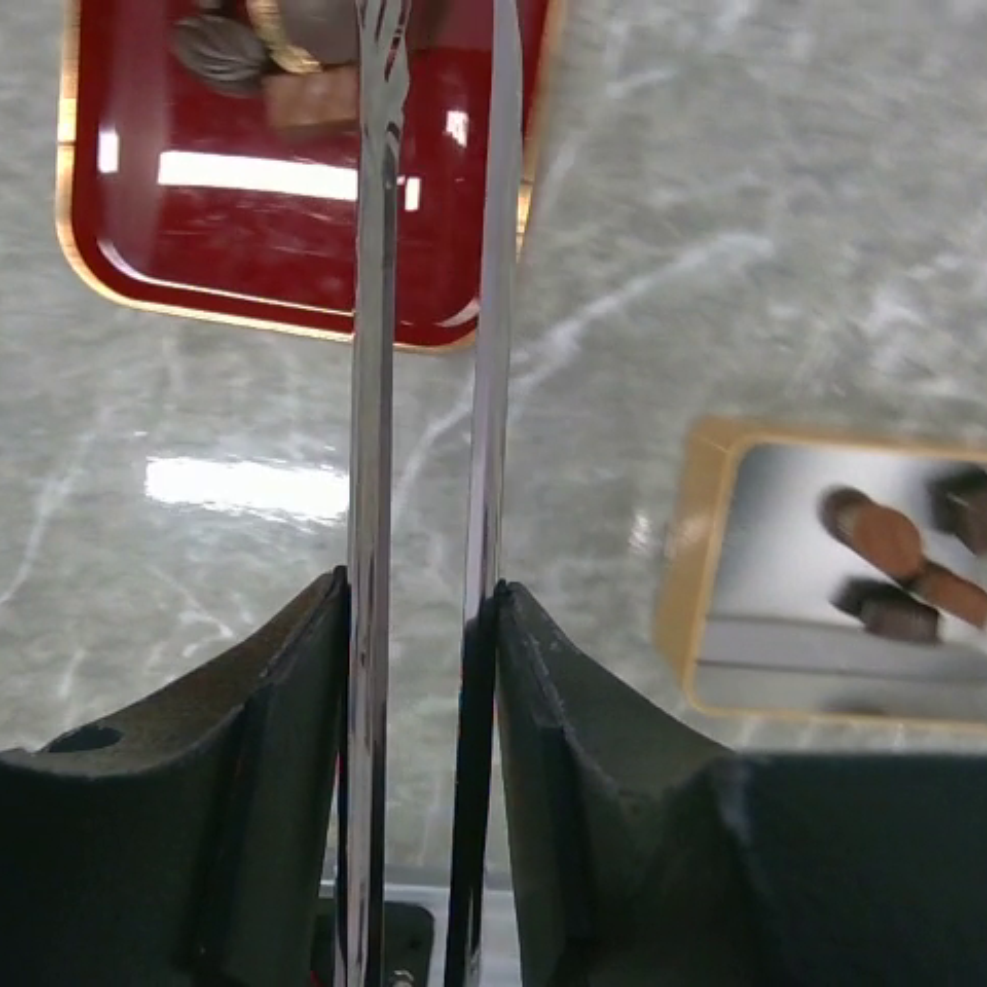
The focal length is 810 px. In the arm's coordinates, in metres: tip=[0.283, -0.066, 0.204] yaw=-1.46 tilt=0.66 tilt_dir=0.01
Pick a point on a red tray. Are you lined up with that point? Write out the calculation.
Red tray: at (200, 214)
Going straight down, the gripper lands at: (409, 434)
Gap right in the image ~ -0.081 m
Gap up in the image ~ 0.086 m
Image right, in the arm's axes = (cos(yaw), sin(yaw)) = (cos(-1.46), sin(-1.46)) = (0.111, -0.994)
Image up, in the arm's axes = (-sin(yaw), cos(yaw)) = (0.994, 0.111)
Move = gap right * image right + gap up * image up = -0.081 * (0.111, -0.994) + 0.086 * (0.994, 0.111) = (0.076, 0.090) m
Goal = tip + move = (0.283, -0.066) + (0.076, 0.090) = (0.359, 0.024) m
Length of the move = sqrt(0.076**2 + 0.090**2) = 0.118 m
Lined up (within 0.02 m)? 0.118 >= 0.02, so no
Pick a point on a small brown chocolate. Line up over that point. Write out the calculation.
Small brown chocolate: at (981, 508)
Going straight down, the gripper lands at: (409, 434)
Gap right in the image ~ 0.243 m
Gap up in the image ~ -0.027 m
Image right, in the arm's axes = (cos(yaw), sin(yaw)) = (cos(-1.46), sin(-1.46)) = (0.111, -0.994)
Image up, in the arm's axes = (-sin(yaw), cos(yaw)) = (0.994, 0.111)
Move = gap right * image right + gap up * image up = 0.243 * (0.111, -0.994) + (-0.027) * (0.994, 0.111) = (0.000, -0.245) m
Goal = tip + move = (0.283, -0.066) + (0.000, -0.245) = (0.283, -0.311) m
Length of the move = sqrt(0.000**2 + (-0.245)**2) = 0.245 m
Lined up already (within 0.02 m)? 0.245 >= 0.02, so no
